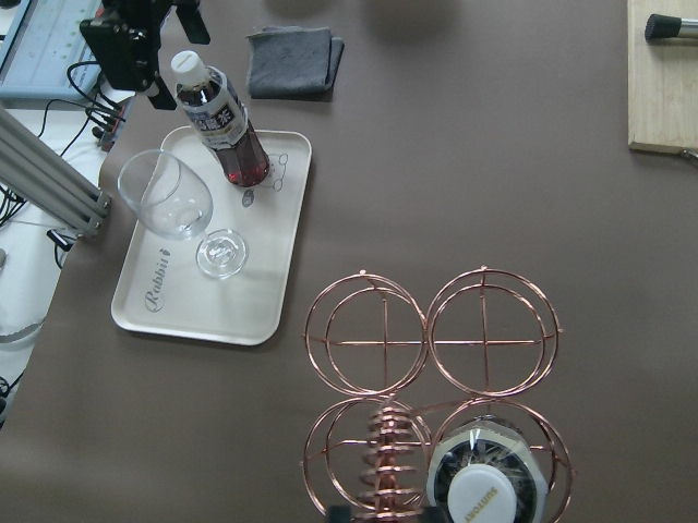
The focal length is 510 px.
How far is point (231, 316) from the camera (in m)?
0.629
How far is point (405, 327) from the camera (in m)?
0.600
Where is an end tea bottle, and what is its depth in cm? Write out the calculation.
Position in the image: (207, 97)
Edge pixels: (198, 130), (241, 103)
Apparent span = √((241 − 198)² + (130 − 103)²) = 51 px
Real span ≈ 5.8 cm
Distance = focal length × real span / apparent span = 510 × 5.8 / 51 = 58.0 cm
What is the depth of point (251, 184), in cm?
69.1
